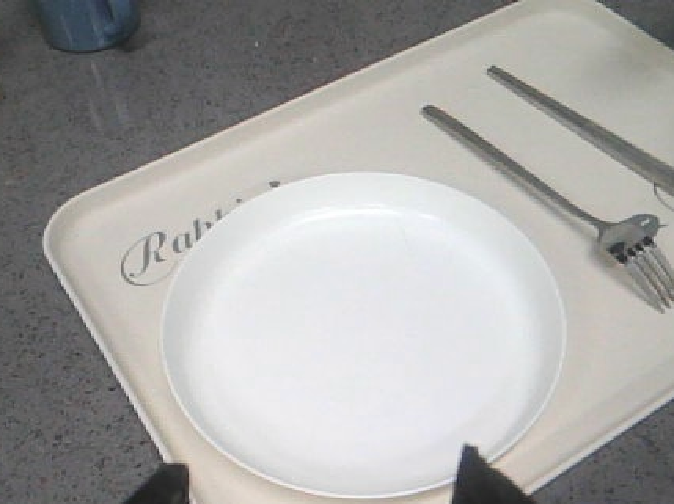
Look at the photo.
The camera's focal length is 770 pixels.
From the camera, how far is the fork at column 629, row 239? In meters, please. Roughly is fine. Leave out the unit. 0.38
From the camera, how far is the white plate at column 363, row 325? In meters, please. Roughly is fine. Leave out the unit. 0.37
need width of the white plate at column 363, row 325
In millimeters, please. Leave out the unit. 182
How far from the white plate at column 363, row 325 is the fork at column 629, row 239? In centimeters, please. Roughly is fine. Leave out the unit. 14
